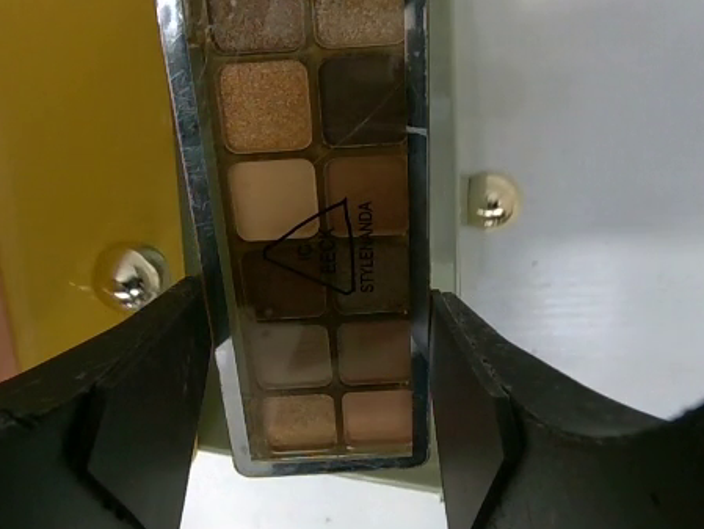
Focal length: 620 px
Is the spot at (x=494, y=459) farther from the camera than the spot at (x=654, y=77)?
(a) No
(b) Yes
(a) No
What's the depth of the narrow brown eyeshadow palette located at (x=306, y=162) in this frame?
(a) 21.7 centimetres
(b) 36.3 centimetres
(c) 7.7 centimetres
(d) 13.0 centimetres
(d) 13.0 centimetres
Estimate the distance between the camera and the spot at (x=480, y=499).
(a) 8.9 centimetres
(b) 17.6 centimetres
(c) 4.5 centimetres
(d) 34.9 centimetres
(a) 8.9 centimetres
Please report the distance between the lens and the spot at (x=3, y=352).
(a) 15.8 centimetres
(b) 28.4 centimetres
(a) 15.8 centimetres
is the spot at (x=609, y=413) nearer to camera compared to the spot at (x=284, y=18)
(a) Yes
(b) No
(a) Yes
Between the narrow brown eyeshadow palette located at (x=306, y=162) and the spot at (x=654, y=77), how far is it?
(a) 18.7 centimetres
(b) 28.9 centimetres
(a) 18.7 centimetres
